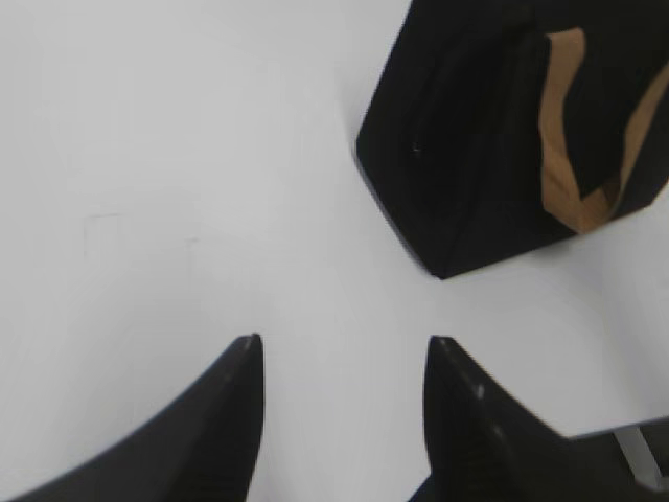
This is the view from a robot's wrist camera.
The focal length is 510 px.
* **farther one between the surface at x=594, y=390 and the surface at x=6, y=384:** the surface at x=594, y=390
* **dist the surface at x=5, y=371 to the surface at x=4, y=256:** 7 cm
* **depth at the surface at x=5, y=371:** 26 cm
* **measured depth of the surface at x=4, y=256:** 29 cm
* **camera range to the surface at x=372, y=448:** 27 cm
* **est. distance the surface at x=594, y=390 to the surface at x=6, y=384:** 33 cm
